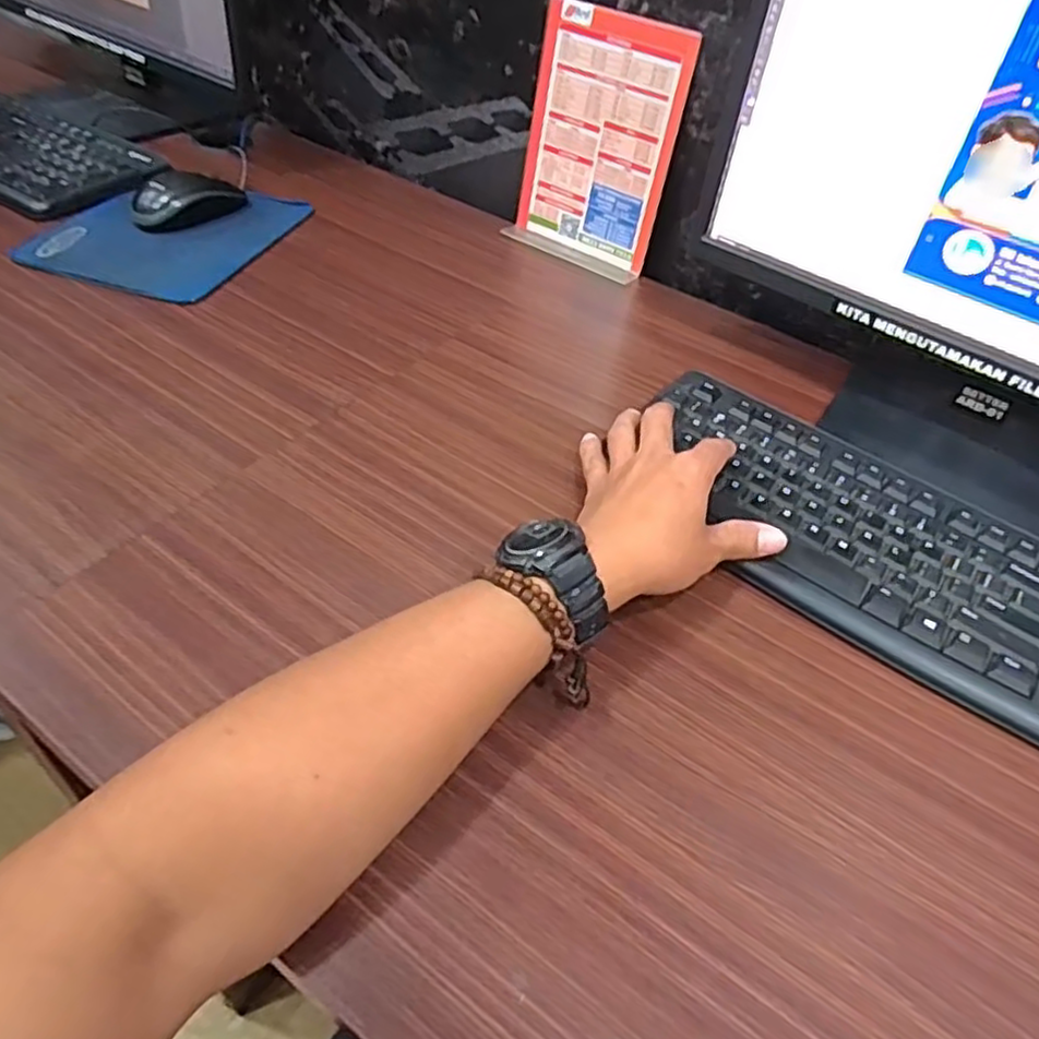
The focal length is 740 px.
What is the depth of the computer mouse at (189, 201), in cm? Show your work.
Endpoints: (131, 212), (246, 193)
Actual span ≈ 11.0 cm
Apparent span = sqrt((246 - 131)^2 + (212 - 193)^2) = 117 px
Depth = focal length * actual span / apparent span = 740 * 11.0 / 117 = 69.6 cm
